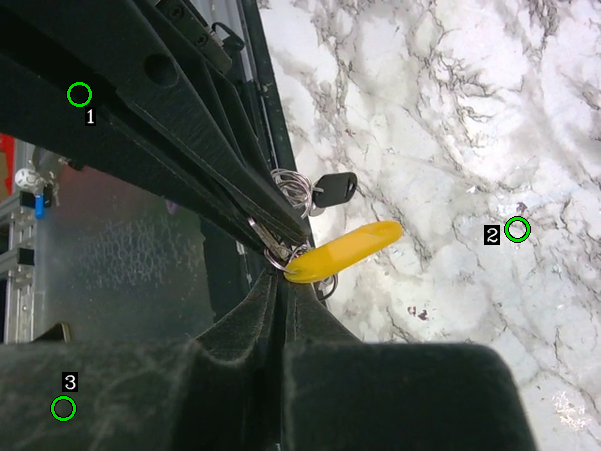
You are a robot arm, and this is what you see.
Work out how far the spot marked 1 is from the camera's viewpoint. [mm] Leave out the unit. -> 97
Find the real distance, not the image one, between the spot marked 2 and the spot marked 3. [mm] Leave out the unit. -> 376
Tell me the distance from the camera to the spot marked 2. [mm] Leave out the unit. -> 336
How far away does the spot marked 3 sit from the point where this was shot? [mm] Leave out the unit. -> 30
